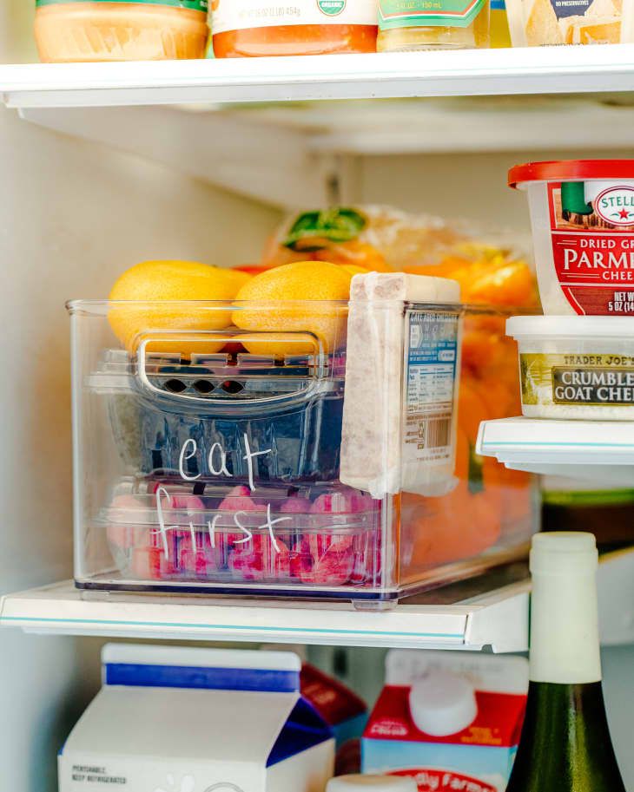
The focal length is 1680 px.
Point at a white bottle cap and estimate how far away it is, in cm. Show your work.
Location: (372, 783)
Edges: (327, 783), (416, 783)
Size in pixels = 416 - 327 = 89 px
Actual size ≈ 4.5 cm
Depth = focal length * actual size / size in pixels = 1680 * 4.5 / 89 = 84.9 cm
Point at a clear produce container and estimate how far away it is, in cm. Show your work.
Location: (290, 449)
Edges: (75, 446), (530, 477)
Size in pixels = sqrt((530 - 75)^2 + (477 - 446)^2) = 456 px
Actual size ≈ 22.7 cm
Depth = focal length * actual size / size in pixels = 1680 * 22.7 / 456 = 83.6 cm
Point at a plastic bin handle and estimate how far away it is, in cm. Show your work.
Location: (232, 370)
Edges: (136, 362), (331, 377)
Size in pixels = sqrt((331 - 136)^2 + (377 - 362)^2) = 196 px
Actual size ≈ 9.6 cm
Depth = focal length * actual size / size in pixels = 1680 * 9.6 / 196 = 82.3 cm
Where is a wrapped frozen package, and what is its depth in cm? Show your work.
Location: (400, 380)
Edges: (395, 493), (404, 274)
Size in pixels = sqrt((404 - 395)^2 + (493 - 274)^2) = 219 px
Actual size ≈ 10.6 cm
Depth = focal length * actual size / size in pixels = 1680 * 10.6 / 219 = 81.3 cm
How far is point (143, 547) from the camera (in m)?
0.839
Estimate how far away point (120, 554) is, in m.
0.844
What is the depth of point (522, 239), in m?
1.022
